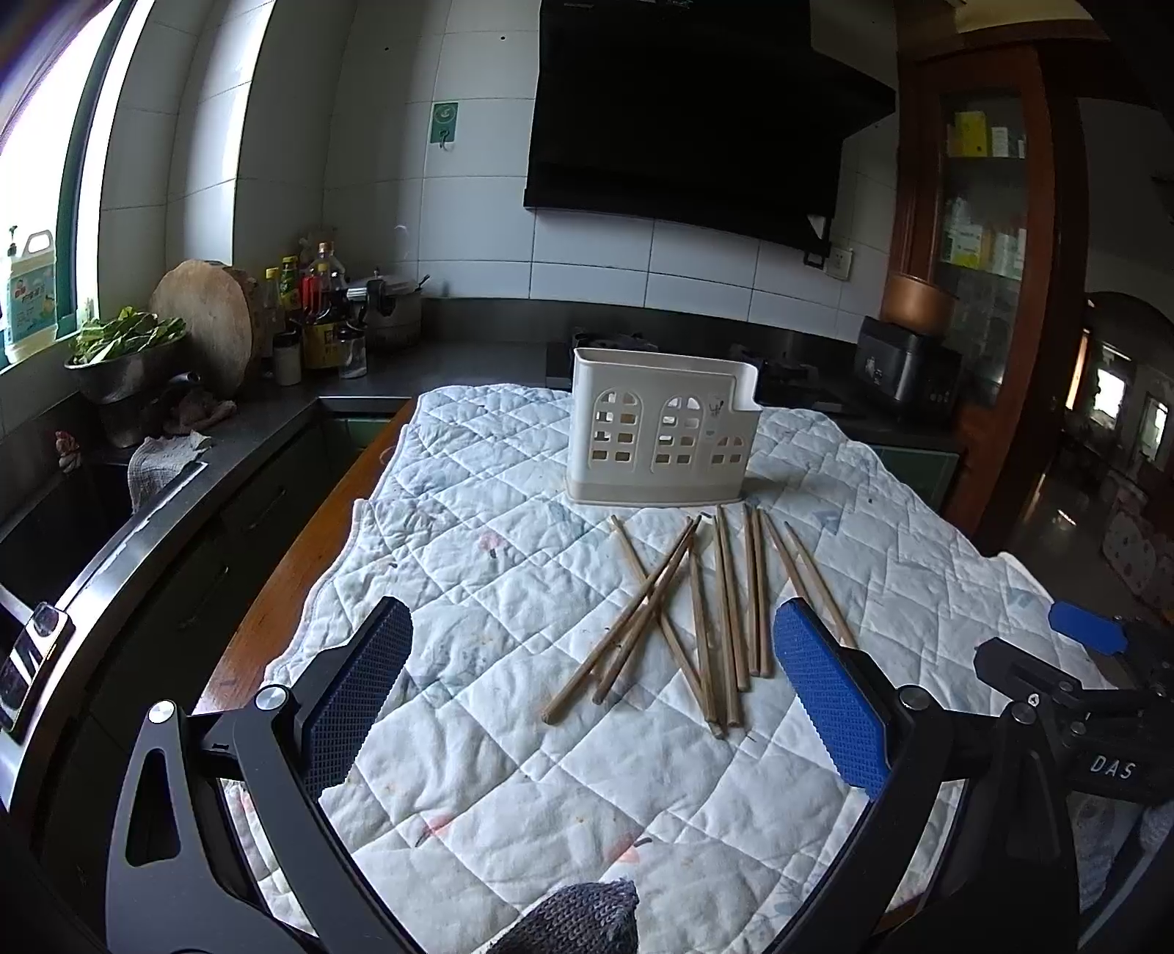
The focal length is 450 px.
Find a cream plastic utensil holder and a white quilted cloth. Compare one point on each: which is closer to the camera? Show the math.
Cream plastic utensil holder: at (662, 428), depth ≈ 42.3 cm
White quilted cloth: at (467, 809), depth ≈ 17.7 cm
Compare the depths: 17.7 < 42.3
Answer: white quilted cloth
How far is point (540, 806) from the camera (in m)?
0.185
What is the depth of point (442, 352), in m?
1.049
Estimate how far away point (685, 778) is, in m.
0.204
